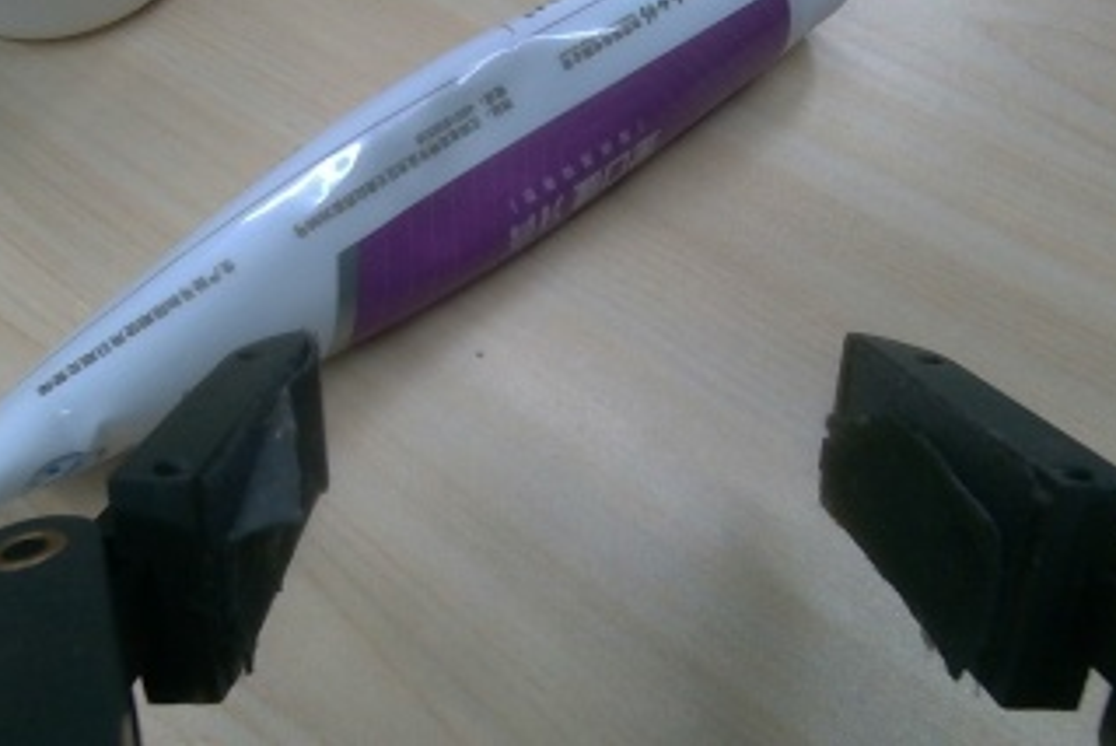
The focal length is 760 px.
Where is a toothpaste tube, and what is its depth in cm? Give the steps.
Pixel: (460, 166)
Endpoints: (301, 147), (406, 317)
Span in the image = √((406 - 301)² + (317 - 147)²) = 200 px
Physical span ≈ 3.4 cm
Distance = focal length × physical span / span in the image = 760 × 3.4 / 200 = 12.9 cm
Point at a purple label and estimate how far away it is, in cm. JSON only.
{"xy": [453, 236], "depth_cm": 13.4}
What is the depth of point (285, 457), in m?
0.082
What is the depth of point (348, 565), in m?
0.128
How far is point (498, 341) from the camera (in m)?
0.146
